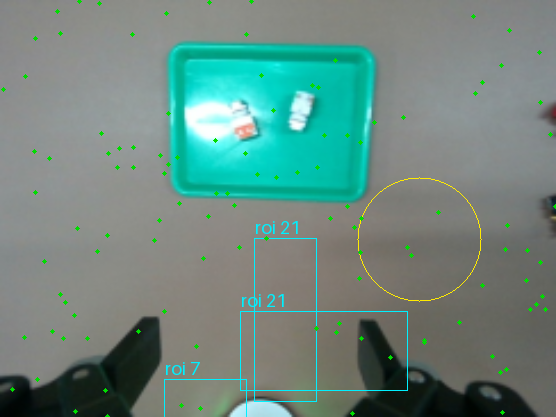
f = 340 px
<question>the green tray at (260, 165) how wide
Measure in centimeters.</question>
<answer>33.7</answer>
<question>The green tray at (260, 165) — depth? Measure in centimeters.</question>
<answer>60.2</answer>
